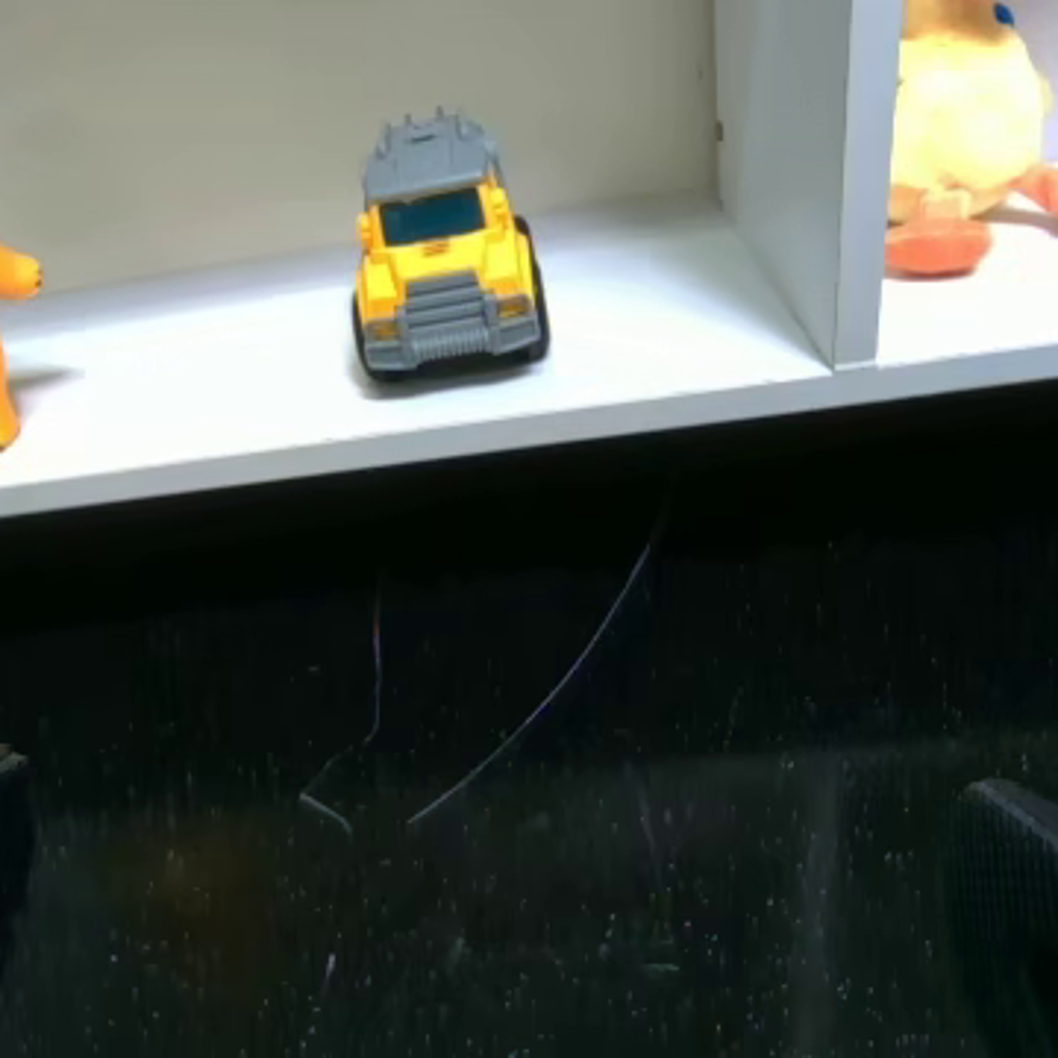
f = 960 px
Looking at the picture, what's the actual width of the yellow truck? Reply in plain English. The yellow truck: about 5.7 cm.
